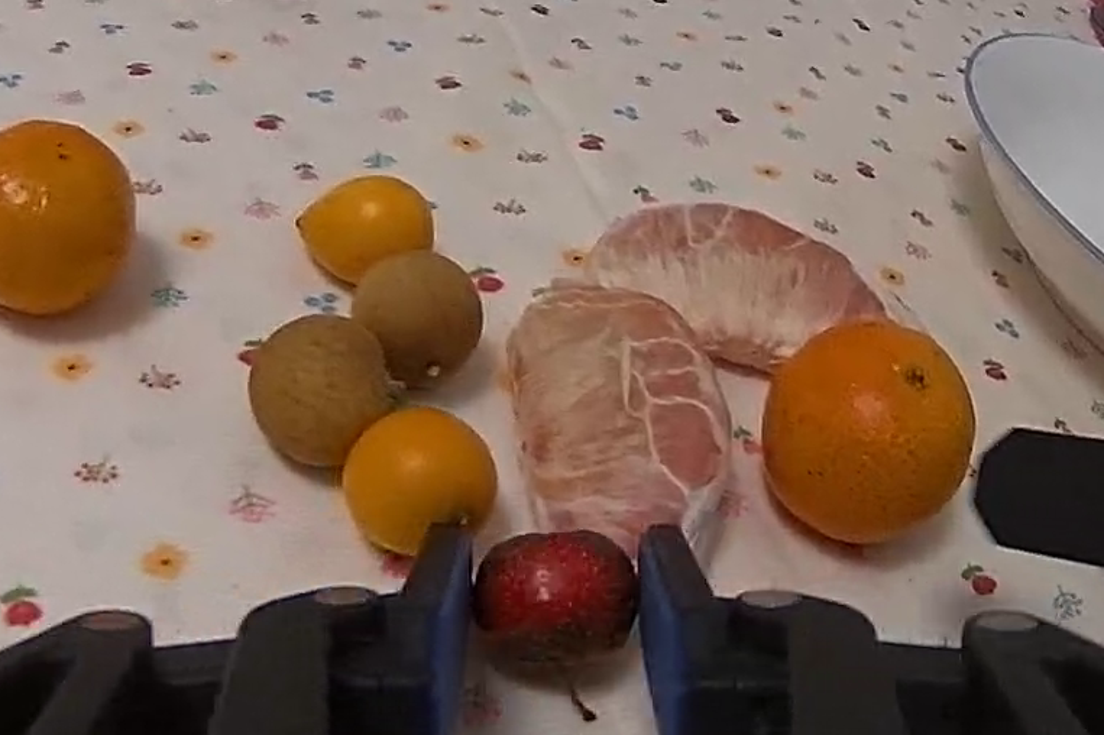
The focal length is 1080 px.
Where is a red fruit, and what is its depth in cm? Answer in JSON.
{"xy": [552, 592], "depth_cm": 14.5}
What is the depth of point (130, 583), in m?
0.160
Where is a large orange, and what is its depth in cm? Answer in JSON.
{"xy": [864, 415], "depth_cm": 18.4}
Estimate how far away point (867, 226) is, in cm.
29.3
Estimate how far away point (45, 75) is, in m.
0.268
